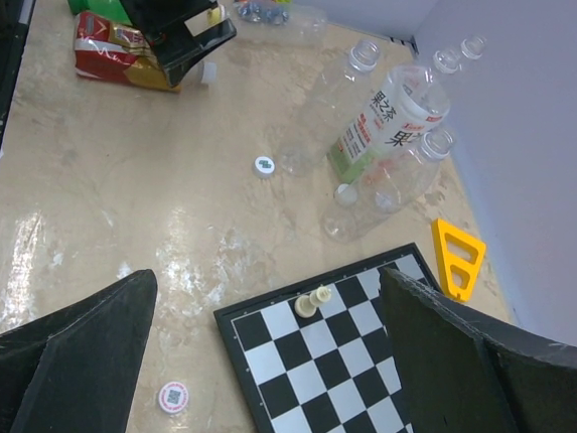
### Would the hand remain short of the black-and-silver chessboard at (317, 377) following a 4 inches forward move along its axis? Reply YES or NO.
NO.

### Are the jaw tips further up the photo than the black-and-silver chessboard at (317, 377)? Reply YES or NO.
YES.

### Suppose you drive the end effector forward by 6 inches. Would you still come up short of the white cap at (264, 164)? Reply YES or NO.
YES.

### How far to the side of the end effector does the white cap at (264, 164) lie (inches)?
The lateral offset of the white cap at (264, 164) from the gripper fingertips is 0.3 inches to the left.

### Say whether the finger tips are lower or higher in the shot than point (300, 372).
In the shot, the finger tips appear higher than point (300, 372).

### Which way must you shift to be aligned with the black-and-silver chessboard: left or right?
In the photo, the black-and-silver chessboard is found to the right of the gripper.

